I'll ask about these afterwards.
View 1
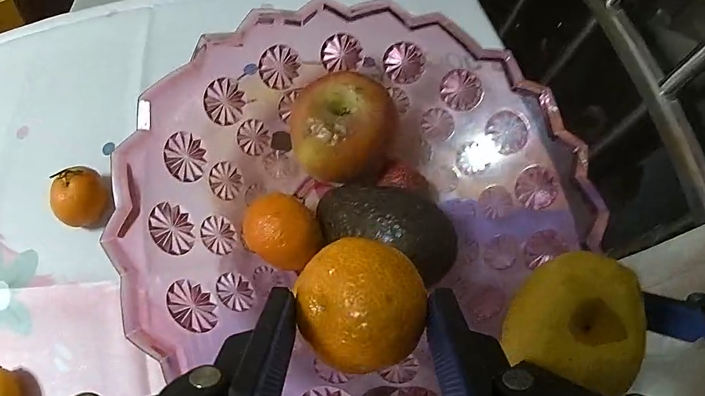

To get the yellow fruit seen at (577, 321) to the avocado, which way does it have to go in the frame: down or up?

up

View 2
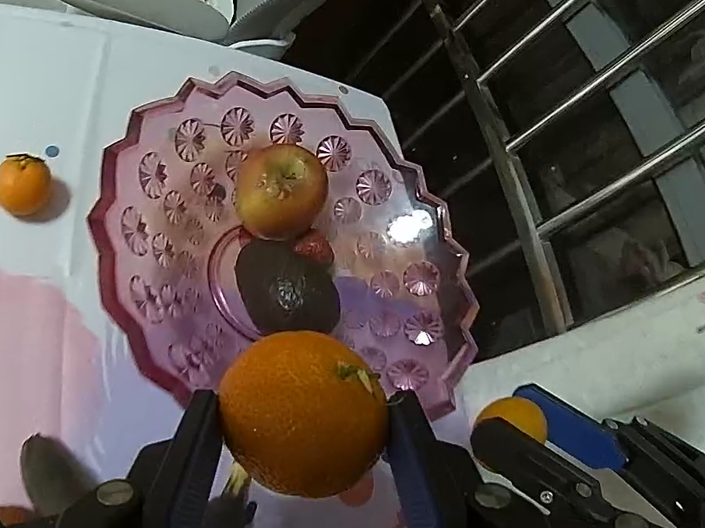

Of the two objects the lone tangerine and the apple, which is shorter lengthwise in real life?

lone tangerine

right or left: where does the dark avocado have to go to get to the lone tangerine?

left

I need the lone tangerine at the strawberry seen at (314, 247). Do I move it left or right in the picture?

right

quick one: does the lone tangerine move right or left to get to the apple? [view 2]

right

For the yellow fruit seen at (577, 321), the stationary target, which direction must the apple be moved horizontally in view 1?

right

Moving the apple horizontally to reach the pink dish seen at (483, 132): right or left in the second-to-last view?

right

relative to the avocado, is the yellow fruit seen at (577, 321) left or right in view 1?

right

